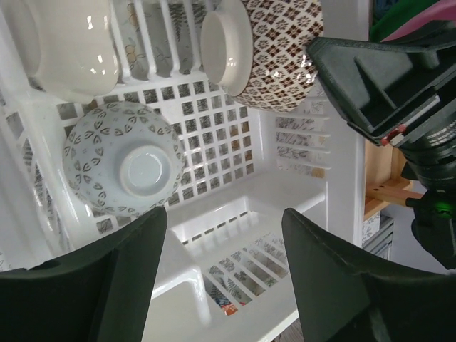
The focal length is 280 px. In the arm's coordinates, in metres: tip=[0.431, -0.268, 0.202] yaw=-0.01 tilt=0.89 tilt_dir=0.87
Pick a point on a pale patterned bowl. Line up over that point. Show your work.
Pale patterned bowl: at (124, 159)
Spot straight below the gripper: (139, 171)
Error right in the picture ~ -0.012 m
Error up in the picture ~ 0.011 m
Picture right, in the arm's axes = (cos(yaw), sin(yaw)) = (cos(-0.01), sin(-0.01)) = (1.000, -0.010)
Picture up, in the arm's axes = (-sin(yaw), cos(yaw)) = (0.010, 1.000)
Move = error right * picture right + error up * picture up = -0.012 * (1.000, -0.010) + 0.011 * (0.010, 1.000) = (-0.012, 0.011) m
Goal = tip + move = (0.431, -0.268) + (-0.012, 0.011) = (0.419, -0.257) m
Length of the move = sqrt((-0.012)**2 + 0.011**2) = 0.016 m
Already lined up (within 0.02 m)? 0.016 < 0.02, so yes
